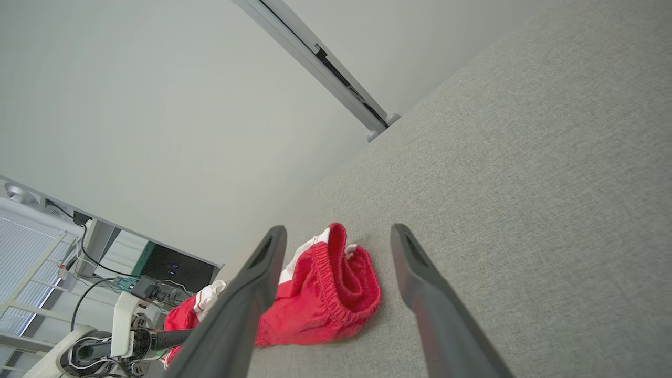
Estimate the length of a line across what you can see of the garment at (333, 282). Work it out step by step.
Physical span ~ 13.4 cm
Opposite edges: (287, 344), (362, 246)
Span in pixels = sqrt((362 - 287)**2 + (344 - 246)**2) = 123 px
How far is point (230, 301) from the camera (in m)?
0.068
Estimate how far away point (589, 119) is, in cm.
19.7
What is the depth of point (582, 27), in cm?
25.6
